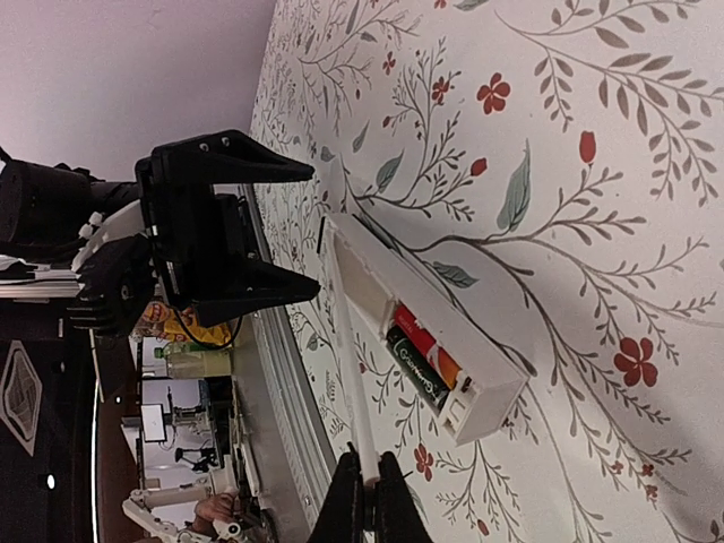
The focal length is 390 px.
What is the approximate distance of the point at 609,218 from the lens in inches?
3.61

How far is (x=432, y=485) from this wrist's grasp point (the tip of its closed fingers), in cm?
9.6

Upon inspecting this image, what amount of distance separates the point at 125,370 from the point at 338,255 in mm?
1167

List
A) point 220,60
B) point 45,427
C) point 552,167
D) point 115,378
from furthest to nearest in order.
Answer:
point 45,427 → point 115,378 → point 220,60 → point 552,167

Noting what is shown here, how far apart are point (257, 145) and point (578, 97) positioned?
17.9 cm

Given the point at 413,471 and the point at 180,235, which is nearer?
the point at 413,471

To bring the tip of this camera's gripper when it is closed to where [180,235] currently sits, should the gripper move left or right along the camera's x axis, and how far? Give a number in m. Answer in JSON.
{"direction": "left", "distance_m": 0.108}

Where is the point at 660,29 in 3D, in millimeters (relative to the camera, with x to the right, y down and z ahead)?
(79, -64, 68)

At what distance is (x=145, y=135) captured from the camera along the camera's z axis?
0.618 meters

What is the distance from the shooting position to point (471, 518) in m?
0.140

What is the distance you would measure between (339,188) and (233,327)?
2.131ft

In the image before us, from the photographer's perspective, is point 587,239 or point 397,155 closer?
point 587,239

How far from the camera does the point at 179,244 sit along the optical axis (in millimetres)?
208

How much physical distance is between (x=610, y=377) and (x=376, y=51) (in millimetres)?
214

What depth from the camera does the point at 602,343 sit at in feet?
0.307

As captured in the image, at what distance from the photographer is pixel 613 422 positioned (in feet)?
0.288

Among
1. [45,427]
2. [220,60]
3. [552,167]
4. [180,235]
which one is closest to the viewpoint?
[552,167]

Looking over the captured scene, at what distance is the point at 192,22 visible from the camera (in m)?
0.525

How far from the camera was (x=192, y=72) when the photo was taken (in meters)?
0.583

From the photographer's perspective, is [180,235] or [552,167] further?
[180,235]

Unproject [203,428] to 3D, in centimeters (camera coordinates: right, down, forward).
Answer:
(-141.2, 140.2, 300.3)

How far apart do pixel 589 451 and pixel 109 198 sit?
30.1 cm

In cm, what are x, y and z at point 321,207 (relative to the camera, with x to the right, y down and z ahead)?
(-3.3, -4.8, 29.8)

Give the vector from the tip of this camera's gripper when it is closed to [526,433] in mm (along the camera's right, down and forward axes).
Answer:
(55, 5, 24)

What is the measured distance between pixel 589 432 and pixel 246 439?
2.525 ft

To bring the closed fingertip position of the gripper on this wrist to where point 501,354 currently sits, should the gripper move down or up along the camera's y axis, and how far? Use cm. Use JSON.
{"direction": "up", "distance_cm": 2.2}

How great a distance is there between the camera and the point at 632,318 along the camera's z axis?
0.085 metres
